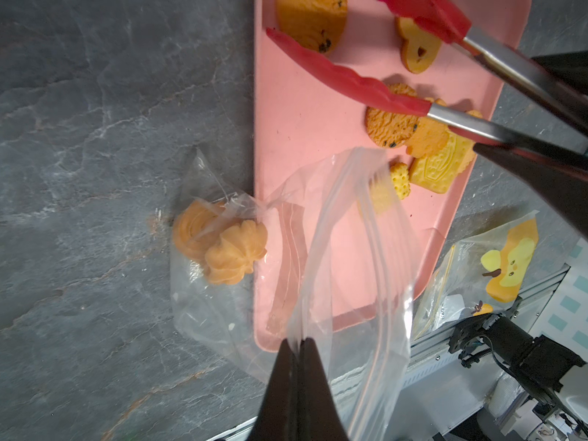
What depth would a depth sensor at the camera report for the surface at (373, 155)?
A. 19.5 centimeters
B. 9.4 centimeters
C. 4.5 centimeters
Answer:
A
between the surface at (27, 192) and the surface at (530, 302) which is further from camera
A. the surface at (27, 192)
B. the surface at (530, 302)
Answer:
B
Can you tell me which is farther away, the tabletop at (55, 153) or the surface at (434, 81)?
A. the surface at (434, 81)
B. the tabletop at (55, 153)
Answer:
A
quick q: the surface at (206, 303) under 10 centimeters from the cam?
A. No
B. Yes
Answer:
A
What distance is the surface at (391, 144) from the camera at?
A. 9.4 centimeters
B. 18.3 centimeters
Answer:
B
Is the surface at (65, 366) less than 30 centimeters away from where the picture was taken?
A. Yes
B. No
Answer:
A
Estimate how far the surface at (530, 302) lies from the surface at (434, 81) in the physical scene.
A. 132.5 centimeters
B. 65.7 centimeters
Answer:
B
